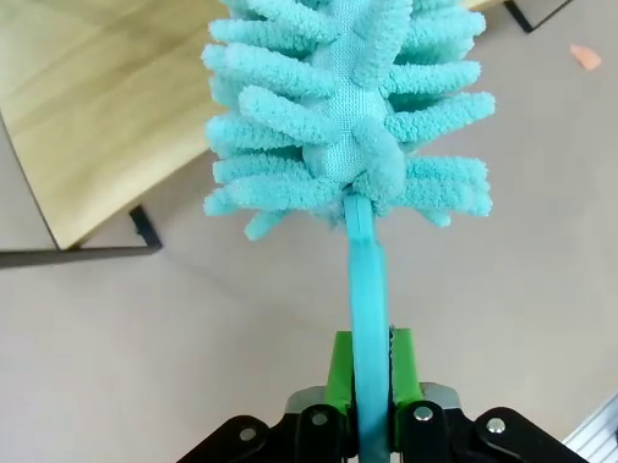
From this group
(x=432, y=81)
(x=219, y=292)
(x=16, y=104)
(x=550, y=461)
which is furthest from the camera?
(x=219, y=292)

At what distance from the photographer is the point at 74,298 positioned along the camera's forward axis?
1.110ft

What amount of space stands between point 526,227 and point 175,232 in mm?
304

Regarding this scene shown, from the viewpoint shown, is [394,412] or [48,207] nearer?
[394,412]

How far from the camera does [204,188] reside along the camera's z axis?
1.145 feet

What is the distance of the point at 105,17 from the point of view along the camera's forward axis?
0.186 m

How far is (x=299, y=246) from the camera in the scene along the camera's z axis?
35.3 cm

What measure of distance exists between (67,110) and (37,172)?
3.3 centimetres

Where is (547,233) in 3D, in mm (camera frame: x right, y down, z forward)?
(219, 1, 368)

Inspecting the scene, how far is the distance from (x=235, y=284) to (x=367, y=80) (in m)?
0.273

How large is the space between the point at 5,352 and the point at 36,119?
0.872 ft

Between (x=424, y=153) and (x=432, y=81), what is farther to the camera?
(x=424, y=153)

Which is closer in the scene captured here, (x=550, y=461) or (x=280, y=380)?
(x=550, y=461)

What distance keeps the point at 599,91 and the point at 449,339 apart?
30.2 cm

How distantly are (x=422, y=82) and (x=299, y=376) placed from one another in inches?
11.60

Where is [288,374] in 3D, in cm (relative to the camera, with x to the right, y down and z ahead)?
(-1.8, 11.7, 35.0)

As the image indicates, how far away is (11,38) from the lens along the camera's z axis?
18.3 cm

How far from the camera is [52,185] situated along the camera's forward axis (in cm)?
18.3

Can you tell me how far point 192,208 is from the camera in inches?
13.69

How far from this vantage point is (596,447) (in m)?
0.520

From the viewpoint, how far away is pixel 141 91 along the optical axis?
18.7 centimetres

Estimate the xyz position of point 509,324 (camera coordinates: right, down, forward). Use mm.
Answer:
(179, 83, 364)

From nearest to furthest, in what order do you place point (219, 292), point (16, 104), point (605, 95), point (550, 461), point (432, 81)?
point (550, 461) < point (432, 81) < point (16, 104) < point (219, 292) < point (605, 95)
